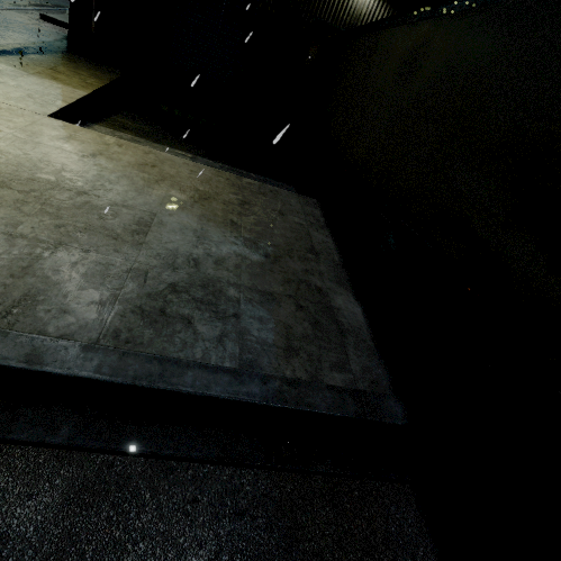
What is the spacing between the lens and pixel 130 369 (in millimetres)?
3018

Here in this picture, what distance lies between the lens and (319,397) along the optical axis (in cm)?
349

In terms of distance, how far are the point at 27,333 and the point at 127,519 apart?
160 cm

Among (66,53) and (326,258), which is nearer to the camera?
(326,258)

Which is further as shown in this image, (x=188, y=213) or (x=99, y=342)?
(x=188, y=213)

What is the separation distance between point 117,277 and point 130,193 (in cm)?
198

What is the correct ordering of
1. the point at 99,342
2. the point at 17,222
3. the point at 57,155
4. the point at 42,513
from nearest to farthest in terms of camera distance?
the point at 42,513
the point at 99,342
the point at 17,222
the point at 57,155

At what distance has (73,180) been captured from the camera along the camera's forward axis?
5009 millimetres

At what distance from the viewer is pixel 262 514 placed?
2823mm

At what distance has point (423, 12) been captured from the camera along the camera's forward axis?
5.15 meters

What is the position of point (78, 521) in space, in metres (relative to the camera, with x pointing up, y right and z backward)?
(-1.50, -1.28, -2.41)

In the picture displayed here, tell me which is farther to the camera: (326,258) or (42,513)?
(326,258)

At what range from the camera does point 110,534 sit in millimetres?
2417

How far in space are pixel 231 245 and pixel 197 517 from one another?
326cm

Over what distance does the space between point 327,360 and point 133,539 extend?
2.24m

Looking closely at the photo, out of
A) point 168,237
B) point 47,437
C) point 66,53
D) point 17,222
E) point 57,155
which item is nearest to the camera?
point 47,437

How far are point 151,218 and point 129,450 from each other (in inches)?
122

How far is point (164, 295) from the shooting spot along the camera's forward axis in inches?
152

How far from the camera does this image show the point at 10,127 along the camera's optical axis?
18.3 ft

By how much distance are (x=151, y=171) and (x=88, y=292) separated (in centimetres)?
330

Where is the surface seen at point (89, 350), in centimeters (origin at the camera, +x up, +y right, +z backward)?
(-56, -157, -302)

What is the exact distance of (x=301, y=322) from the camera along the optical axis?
14.1ft

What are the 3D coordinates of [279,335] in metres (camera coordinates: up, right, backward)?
(-0.58, -0.01, -3.99)
